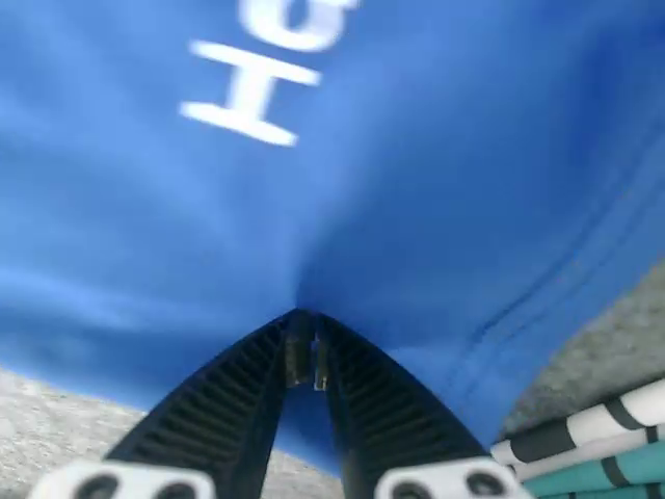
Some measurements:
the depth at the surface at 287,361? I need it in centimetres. The camera is separated from the surface at 287,361 by 11.6 centimetres.
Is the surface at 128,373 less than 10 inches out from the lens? yes
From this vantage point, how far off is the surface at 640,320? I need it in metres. The camera is separated from the surface at 640,320 by 0.123 metres.
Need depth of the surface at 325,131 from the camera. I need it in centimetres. The z-distance from the camera to the surface at 325,131 is 10.8 centimetres.
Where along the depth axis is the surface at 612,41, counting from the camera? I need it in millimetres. The range from the camera to the surface at 612,41 is 85 millimetres.
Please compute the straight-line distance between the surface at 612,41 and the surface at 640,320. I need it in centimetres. Measured point to point, the surface at 612,41 and the surface at 640,320 are 7.4 centimetres apart.
